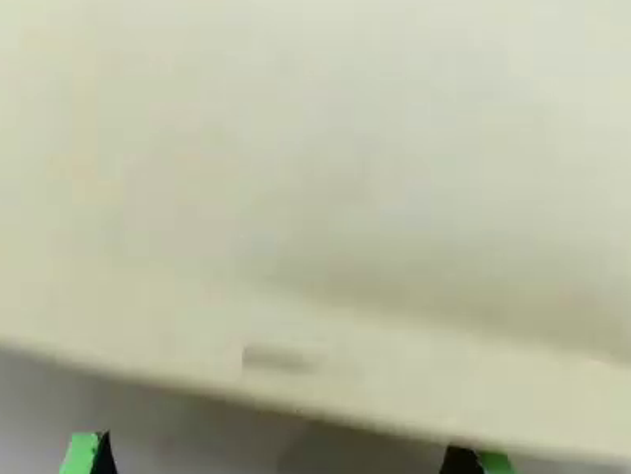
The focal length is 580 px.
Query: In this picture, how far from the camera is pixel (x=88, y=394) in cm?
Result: 19.0
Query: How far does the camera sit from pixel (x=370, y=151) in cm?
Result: 13.4
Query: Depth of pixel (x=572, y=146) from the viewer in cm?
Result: 13.8
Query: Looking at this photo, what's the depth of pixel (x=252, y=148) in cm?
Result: 13.4
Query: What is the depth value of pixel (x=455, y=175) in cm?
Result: 13.2
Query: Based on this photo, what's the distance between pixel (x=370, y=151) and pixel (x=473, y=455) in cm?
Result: 7.2
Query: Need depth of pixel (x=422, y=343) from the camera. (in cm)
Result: 12.0
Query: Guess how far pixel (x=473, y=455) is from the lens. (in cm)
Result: 11.8
